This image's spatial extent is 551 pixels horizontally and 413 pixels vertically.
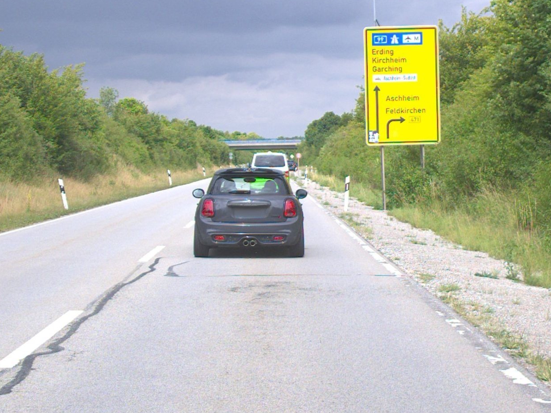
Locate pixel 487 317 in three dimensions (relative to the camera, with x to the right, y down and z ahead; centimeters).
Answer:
(206, 108, 1484)

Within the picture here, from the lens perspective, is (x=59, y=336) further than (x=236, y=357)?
Yes

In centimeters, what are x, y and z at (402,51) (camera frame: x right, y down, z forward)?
(411, -501, 4939)

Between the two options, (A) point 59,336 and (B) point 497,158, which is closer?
(A) point 59,336

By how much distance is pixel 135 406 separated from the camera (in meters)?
9.39

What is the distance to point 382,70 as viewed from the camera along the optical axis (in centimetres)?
4943

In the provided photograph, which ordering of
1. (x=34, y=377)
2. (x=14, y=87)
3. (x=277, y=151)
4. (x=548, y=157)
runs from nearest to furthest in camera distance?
(x=34, y=377)
(x=548, y=157)
(x=14, y=87)
(x=277, y=151)

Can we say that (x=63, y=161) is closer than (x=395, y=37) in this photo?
No

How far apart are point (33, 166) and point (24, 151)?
684 mm

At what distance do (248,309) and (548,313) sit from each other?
3191mm

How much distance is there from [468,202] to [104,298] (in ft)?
95.2

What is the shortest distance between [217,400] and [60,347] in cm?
300

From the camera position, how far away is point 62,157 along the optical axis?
7316cm

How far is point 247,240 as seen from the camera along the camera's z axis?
74.4ft

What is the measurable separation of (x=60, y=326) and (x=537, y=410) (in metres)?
5.80

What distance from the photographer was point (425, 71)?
49.3 m

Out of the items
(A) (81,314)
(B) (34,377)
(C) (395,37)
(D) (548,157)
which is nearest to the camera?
(B) (34,377)

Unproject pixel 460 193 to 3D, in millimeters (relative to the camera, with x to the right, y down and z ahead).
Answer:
(5721, -411, 47153)

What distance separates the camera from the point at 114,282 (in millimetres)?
18897

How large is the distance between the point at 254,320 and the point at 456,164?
30418 mm

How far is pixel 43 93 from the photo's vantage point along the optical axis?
246 feet

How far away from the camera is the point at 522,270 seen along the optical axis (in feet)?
74.5

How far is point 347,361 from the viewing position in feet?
37.9
